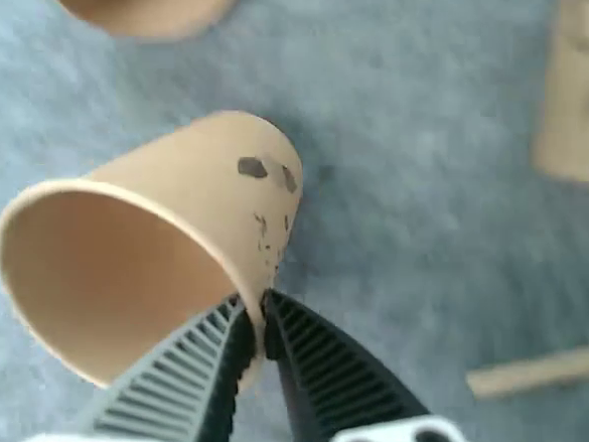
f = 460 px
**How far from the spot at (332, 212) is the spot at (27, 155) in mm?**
roughly 124 millimeters

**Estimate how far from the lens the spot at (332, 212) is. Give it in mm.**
roughly 178 millimeters

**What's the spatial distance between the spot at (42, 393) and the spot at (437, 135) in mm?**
roughly 192 millimeters

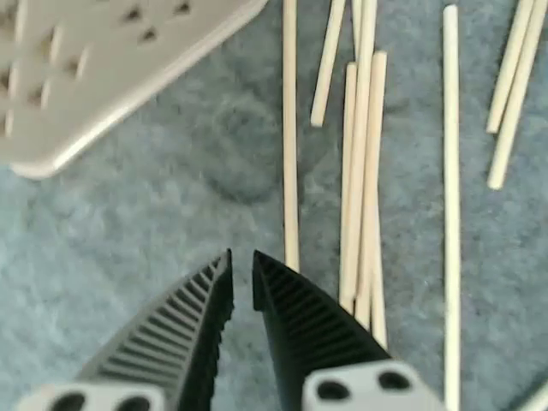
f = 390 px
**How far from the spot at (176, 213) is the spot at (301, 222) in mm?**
roughly 53 millimeters

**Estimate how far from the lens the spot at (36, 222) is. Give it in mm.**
roughly 167 millimeters

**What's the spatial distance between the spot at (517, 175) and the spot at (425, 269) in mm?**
roughly 53 millimeters

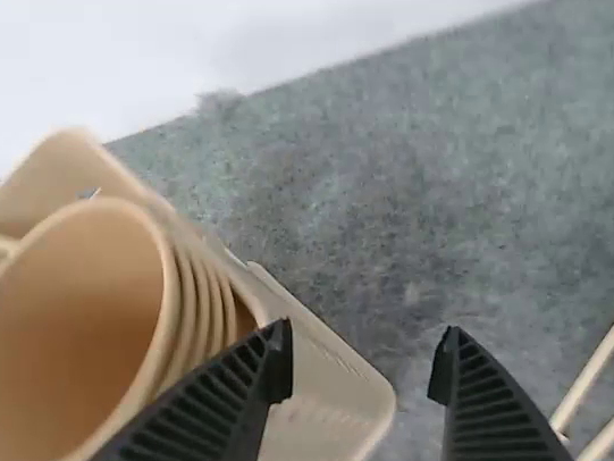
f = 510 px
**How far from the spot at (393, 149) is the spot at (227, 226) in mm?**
roughly 128 millimeters

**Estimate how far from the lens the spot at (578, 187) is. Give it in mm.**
roughly 280 millimeters

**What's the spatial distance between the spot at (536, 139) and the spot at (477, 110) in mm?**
roughly 41 millimeters

